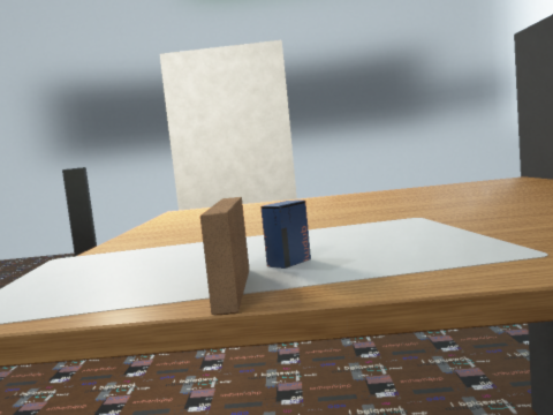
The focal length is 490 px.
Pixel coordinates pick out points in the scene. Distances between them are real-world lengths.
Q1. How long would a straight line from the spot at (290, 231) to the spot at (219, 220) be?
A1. ~169 mm

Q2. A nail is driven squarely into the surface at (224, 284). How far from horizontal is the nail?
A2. ~0 deg

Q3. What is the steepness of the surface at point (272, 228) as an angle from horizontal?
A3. ~90 deg

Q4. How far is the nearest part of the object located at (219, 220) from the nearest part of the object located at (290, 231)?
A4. ~21 mm

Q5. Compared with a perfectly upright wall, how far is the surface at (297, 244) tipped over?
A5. ~0 deg

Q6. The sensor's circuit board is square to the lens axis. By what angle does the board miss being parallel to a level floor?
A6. ~84 deg

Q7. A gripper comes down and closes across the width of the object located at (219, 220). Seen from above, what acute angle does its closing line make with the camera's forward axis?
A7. ~90 deg

